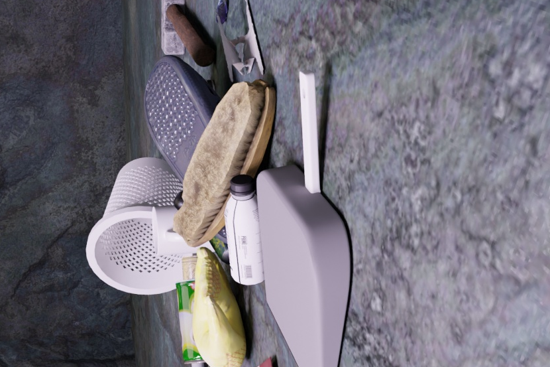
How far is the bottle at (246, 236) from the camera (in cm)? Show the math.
Opposite edges: (238, 174), (248, 285)
Physical size parallel to the image plane ~ 11.2 cm
Apparent size = sqrt((248 - 238)**2 + (285 - 174)**2) = 111 px
Focal length ~ 610 px
Distance from the camera = focal length * physical size / apparent size = 610 * 11.2 / 111 = 61.5 cm
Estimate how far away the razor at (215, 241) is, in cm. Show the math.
Opposite edges: (175, 196), (229, 257)
Physical size parallel to the image plane ~ 10.8 cm
Apparent size = sqrt((229 - 175)**2 + (257 - 196)**2) = 81 px
Distance from the camera = focal length * physical size / apparent size = 610 * 10.8 / 81 = 81.3 cm
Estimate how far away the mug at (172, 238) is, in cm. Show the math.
Opposite edges: (172, 205), (172, 254)
Physical size parallel to the image plane ~ 7.1 cm
Apparent size = 254 - 205 = 49 px
Distance from the camera = focal length * physical size / apparent size = 610 * 7.1 / 49 = 88.4 cm
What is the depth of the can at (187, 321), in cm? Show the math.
Opposite edges: (183, 281), (193, 362)
Physical size parallel to the image plane ~ 11.8 cm
Apparent size = sqrt((193 - 183)**2 + (362 - 281)**2) = 82 px
Distance from the camera = focal length * physical size / apparent size = 610 * 11.8 / 82 = 87.8 cm
